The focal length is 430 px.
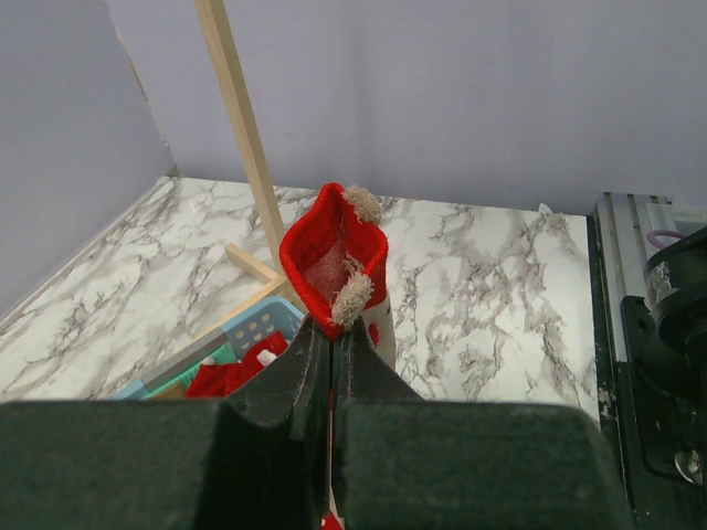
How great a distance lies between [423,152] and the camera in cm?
66.4

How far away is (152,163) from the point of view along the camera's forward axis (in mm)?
796

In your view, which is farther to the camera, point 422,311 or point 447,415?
point 422,311

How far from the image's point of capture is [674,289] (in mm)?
328

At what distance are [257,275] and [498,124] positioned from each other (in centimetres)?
38.8

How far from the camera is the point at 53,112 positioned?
23.85 inches

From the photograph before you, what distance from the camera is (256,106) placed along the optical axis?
2.296ft

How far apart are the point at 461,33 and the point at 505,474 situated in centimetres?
60.3

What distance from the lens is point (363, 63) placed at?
598 millimetres

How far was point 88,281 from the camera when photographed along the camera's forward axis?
2.003 feet

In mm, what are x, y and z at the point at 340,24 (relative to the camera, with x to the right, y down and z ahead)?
(-22, -327, 571)

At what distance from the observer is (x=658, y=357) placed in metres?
0.380

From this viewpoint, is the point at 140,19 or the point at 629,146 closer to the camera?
the point at 629,146

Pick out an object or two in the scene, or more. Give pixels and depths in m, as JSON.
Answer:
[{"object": "red sock", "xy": [333, 258], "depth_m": 0.158}, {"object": "wooden post", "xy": [243, 133], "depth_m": 0.386}, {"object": "basket", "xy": [261, 326], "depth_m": 0.429}]

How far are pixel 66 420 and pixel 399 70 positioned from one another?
2.068 feet

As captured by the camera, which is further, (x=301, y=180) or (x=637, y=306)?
(x=301, y=180)

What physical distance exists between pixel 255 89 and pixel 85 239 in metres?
0.358

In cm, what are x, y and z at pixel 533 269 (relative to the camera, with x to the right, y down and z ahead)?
(21.9, -0.1, 53.7)
